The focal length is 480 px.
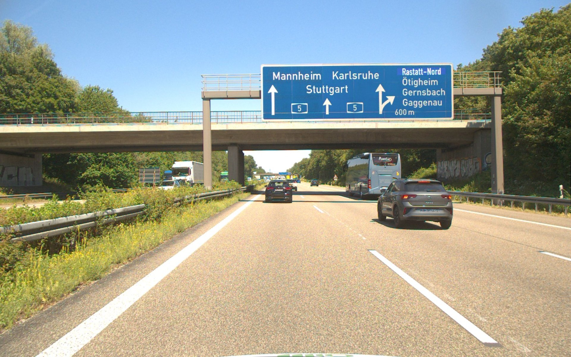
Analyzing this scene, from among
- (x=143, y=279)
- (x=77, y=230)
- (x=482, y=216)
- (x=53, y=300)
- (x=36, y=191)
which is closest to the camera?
(x=53, y=300)

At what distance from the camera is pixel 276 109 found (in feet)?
102

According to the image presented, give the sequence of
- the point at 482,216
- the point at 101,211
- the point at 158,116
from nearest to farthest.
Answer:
the point at 101,211 → the point at 482,216 → the point at 158,116

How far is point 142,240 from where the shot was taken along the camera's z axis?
396 inches

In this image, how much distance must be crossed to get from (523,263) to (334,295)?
4549 mm

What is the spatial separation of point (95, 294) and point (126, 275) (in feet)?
4.07

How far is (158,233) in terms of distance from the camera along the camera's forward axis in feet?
39.7

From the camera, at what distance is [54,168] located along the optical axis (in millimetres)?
67241

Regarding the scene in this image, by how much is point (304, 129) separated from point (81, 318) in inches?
1665

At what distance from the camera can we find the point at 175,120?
4578cm

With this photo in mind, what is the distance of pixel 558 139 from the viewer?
28.3 metres

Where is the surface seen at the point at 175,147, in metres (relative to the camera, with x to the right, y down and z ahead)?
(-13.36, -3.13, 55.87)

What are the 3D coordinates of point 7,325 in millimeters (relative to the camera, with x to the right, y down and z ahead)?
(-2892, 1463, 4920)

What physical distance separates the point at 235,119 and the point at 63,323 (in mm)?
44303

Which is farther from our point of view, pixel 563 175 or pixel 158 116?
pixel 158 116

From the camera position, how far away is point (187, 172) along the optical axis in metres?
67.0

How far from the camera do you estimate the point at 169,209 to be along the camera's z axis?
1626 cm

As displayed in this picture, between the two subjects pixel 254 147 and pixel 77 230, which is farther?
pixel 254 147

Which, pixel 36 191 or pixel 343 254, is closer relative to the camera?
pixel 343 254

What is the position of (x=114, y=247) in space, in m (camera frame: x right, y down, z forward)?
(-3.24, 1.28, 8.90)

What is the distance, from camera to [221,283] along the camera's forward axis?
7145 millimetres

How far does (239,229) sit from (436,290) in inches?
343

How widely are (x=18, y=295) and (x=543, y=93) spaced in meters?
33.3
